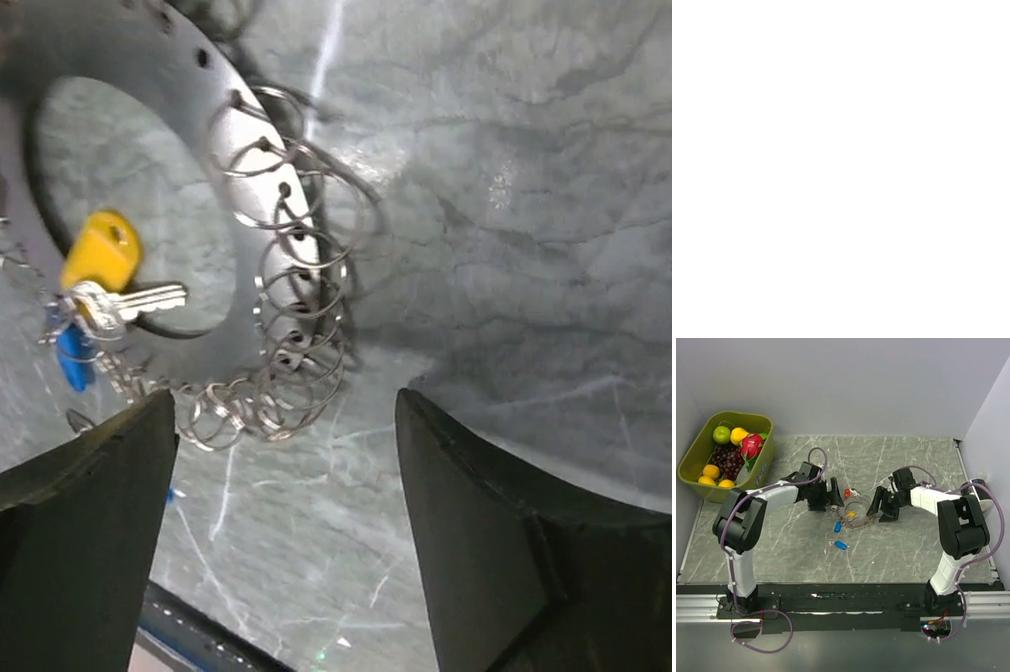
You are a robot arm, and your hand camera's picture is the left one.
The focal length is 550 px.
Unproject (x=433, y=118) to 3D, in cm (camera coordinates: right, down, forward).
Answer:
(1.9, -4.3, 10.8)

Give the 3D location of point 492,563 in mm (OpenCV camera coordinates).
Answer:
(21, 31, 77)

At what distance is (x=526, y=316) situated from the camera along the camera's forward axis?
0.12 m

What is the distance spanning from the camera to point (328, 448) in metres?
0.18

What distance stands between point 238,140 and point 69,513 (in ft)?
0.30

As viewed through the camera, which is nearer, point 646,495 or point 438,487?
point 438,487

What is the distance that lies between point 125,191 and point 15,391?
8.21 inches

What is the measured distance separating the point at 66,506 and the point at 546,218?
99 millimetres

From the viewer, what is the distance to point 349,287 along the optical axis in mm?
142

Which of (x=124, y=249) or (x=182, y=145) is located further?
(x=124, y=249)

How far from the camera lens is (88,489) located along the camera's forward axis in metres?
0.09

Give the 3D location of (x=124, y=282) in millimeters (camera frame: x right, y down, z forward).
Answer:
(-73, -19, 185)

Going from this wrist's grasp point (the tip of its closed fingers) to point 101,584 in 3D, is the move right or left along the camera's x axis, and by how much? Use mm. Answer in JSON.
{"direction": "left", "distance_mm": 27}

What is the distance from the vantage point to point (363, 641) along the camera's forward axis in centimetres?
25.4

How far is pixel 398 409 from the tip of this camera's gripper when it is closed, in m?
0.03

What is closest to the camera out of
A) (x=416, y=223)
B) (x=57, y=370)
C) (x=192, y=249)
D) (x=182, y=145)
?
(x=416, y=223)

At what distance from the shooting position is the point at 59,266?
201 millimetres

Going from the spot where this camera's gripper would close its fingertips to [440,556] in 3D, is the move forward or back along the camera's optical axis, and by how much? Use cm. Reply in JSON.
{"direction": "back", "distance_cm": 4.3}

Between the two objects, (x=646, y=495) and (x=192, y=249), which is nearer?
(x=646, y=495)

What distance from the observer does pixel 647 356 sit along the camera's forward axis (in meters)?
0.11

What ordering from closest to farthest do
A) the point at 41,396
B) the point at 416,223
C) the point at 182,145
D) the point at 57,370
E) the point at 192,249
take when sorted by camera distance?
the point at 416,223 → the point at 182,145 → the point at 192,249 → the point at 57,370 → the point at 41,396

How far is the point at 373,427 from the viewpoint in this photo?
0.17 m

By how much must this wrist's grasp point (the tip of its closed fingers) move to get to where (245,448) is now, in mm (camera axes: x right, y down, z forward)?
(-21, 26, 64)

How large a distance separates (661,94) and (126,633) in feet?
0.45

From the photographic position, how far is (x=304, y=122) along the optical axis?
0.402ft

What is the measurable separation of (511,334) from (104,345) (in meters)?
0.15

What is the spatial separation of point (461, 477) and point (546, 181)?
0.06 meters
